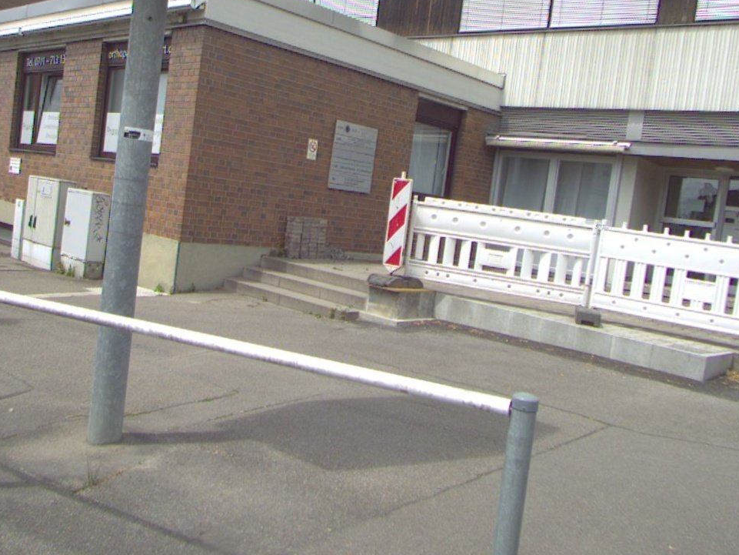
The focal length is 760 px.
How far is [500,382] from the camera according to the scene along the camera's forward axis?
6.79 m

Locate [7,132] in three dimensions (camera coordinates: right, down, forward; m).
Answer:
(-6.99, -2.68, 13.89)

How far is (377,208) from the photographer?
13.0 m

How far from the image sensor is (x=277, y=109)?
10984 millimetres

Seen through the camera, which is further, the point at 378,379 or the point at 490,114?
the point at 490,114

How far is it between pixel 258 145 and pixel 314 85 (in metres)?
1.41

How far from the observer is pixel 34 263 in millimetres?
11940

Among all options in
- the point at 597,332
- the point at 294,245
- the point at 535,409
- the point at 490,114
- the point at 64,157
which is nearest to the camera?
the point at 535,409

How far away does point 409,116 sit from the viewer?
13.2 m

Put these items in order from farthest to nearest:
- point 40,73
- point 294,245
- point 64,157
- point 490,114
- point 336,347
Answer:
1. point 490,114
2. point 40,73
3. point 64,157
4. point 294,245
5. point 336,347

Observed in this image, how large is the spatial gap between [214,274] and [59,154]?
415 cm

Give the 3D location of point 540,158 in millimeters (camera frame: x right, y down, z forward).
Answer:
(3244, -2198, 14907)

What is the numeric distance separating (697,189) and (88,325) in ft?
46.5

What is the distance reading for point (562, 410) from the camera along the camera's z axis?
240 inches

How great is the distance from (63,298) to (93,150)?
144 inches

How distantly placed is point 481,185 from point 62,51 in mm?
8234

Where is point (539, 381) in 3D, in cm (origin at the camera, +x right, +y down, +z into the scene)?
(150, 89, 707)

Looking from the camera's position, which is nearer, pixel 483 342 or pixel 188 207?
pixel 483 342

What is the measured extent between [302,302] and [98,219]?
142 inches

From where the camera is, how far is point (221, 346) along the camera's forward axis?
712 cm

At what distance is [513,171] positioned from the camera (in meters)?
15.5

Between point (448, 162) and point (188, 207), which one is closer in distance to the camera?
point (188, 207)

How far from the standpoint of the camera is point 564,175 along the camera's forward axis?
590 inches
